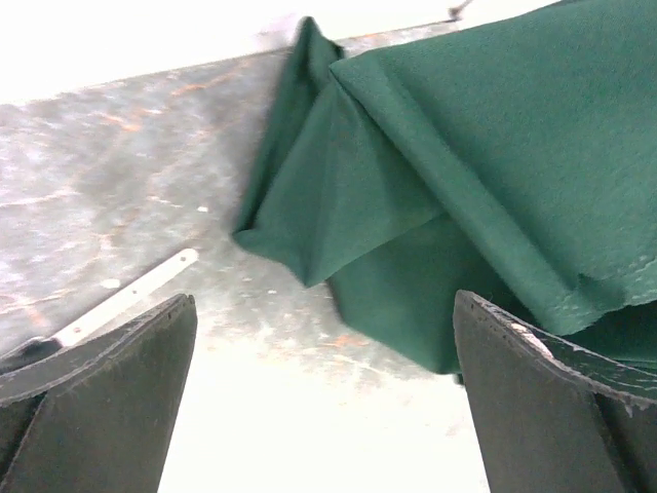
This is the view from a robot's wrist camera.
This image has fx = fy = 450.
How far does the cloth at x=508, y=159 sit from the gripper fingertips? about 10.8 cm
